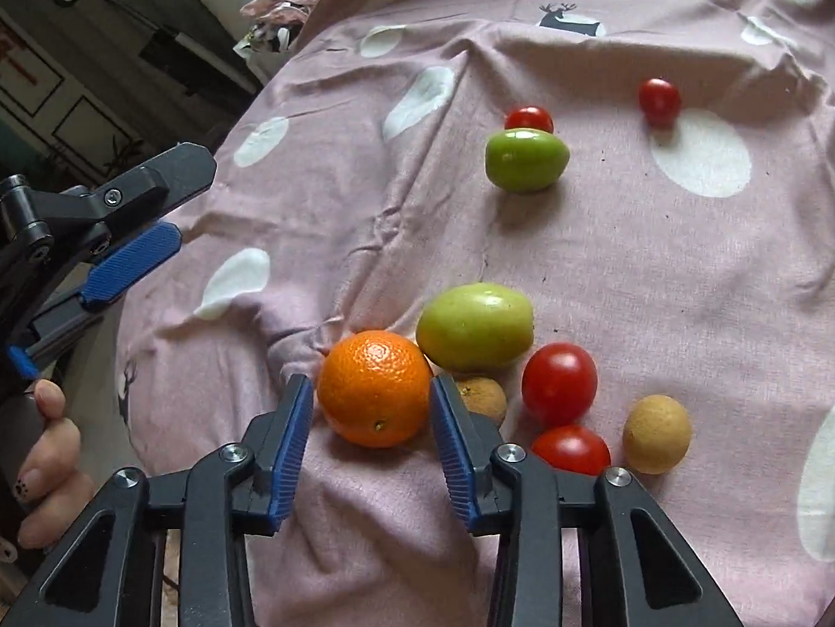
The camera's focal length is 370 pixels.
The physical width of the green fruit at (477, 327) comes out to 4.5 cm.
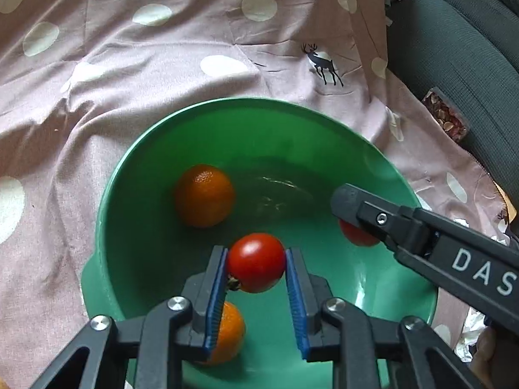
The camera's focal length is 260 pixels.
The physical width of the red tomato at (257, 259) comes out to 2.5 cm.
